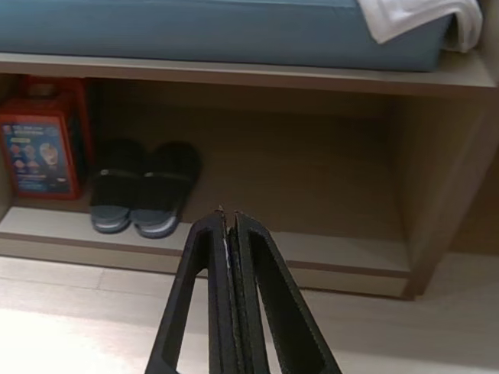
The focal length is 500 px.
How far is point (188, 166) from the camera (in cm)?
105.8
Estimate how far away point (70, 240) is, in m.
0.957
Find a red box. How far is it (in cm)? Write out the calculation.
Pixel: (38, 124)
Opposite edges: (33, 97), (48, 197)
Span in the image = √((48 - 33)² + (197 - 97)²) = 101 px
Actual span ≈ 19.7 cm
Distance from the camera = focal length · actual span / span in the image = 500 · 19.7 / 101 = 97.5 cm
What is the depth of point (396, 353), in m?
0.848
